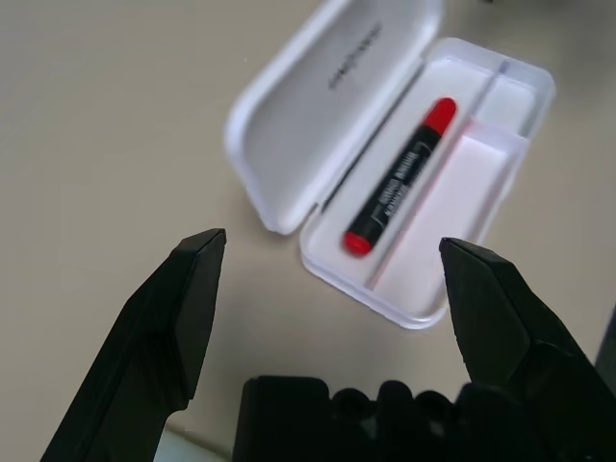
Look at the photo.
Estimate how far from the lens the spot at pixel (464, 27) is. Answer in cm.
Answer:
29.1 centimeters
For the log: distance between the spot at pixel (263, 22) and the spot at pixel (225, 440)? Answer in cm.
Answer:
29.5 centimeters
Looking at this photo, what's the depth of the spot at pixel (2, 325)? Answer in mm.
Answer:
208 millimeters
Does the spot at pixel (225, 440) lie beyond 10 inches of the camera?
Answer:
No
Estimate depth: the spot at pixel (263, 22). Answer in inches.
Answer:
11.9 inches
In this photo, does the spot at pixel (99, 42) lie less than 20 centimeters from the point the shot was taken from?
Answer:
No
